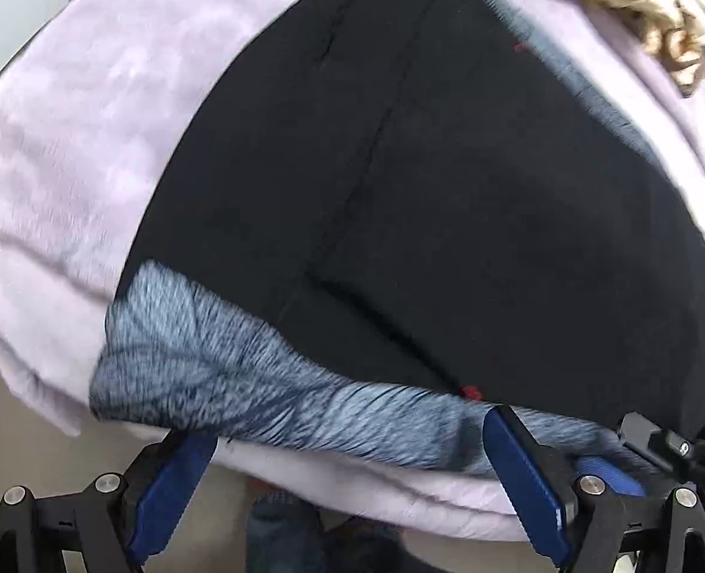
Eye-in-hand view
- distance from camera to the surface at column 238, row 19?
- 16.1 centimeters
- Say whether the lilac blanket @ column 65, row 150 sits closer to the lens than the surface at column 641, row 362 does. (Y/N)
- Y
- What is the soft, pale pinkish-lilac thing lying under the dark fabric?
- It looks like a plush blanket.
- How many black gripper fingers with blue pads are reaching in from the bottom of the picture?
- There are two gripper fingers.
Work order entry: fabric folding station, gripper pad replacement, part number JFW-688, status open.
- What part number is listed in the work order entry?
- JFW-688
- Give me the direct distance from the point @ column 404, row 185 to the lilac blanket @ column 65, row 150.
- 16.1 centimeters
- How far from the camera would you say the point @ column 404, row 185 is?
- 15.6 centimeters
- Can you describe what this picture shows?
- A black fabric item with mottled grey-blue edges is spread out on a pale pinkish-lilac blanket, with black and blue gripper fingers at the bottom of the view.
